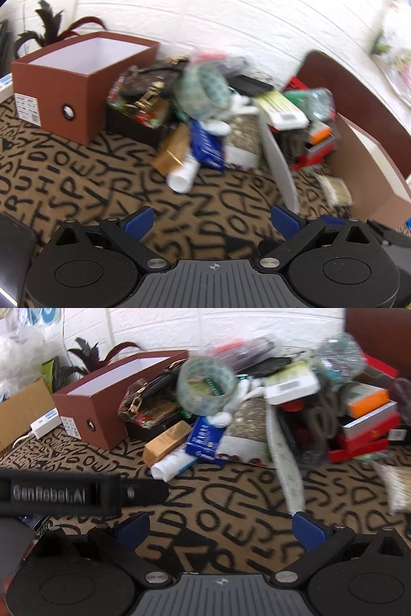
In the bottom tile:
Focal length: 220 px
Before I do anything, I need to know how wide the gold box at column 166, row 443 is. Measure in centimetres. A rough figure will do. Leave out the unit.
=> 3
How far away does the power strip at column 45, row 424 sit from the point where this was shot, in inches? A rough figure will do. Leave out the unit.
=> 18
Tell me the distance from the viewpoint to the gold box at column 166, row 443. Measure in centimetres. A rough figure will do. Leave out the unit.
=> 29
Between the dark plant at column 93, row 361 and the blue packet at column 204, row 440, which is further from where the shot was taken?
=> dark plant
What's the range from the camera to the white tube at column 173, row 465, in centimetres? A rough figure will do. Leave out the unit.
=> 28
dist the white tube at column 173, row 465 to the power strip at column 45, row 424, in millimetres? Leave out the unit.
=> 466
